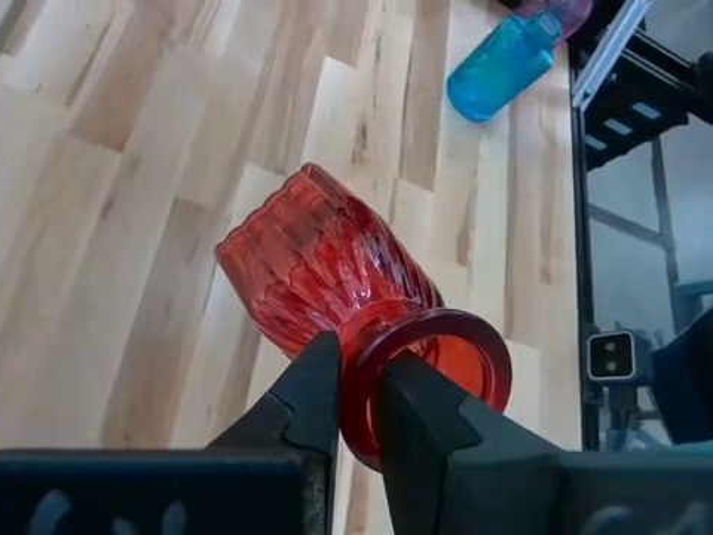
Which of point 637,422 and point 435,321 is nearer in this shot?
point 435,321

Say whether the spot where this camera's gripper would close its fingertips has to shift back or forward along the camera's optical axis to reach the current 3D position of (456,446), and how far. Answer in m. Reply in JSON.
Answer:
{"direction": "back", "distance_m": 0.049}

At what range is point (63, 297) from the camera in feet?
0.962

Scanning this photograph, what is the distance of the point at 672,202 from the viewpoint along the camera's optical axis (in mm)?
2248

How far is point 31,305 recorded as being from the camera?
0.930 feet

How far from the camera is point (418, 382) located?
80 millimetres

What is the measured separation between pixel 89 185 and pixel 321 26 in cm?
27.5

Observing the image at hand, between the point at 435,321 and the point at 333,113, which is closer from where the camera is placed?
the point at 435,321

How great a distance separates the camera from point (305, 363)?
87 millimetres

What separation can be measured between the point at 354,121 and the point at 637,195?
2.076 metres

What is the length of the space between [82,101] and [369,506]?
36.2cm

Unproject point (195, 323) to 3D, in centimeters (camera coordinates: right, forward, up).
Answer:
(-11.3, 32.8, -3.9)

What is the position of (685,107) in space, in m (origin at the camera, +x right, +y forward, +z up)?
(0.466, 0.723, 0.227)

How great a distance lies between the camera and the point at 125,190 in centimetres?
33.2

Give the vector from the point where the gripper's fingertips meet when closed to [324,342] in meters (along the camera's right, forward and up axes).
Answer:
(-0.007, -0.011, 0.005)

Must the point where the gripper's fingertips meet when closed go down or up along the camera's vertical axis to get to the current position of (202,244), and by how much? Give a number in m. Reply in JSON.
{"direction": "up", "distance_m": 0.037}

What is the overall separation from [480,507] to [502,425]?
0.018 metres

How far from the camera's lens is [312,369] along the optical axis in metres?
0.084

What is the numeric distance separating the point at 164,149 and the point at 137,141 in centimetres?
2.0

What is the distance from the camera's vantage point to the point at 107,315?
30.3 cm

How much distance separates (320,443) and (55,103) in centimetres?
36.8

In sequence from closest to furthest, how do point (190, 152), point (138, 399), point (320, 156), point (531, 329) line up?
1. point (138, 399)
2. point (190, 152)
3. point (320, 156)
4. point (531, 329)

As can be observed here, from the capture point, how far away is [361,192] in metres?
0.427

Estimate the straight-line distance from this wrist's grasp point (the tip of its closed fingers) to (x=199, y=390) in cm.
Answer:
24.1

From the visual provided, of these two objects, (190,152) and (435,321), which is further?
(190,152)

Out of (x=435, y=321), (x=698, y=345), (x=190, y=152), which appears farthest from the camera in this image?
(x=698, y=345)

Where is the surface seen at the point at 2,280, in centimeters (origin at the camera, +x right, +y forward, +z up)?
(-22.1, 28.0, -0.8)
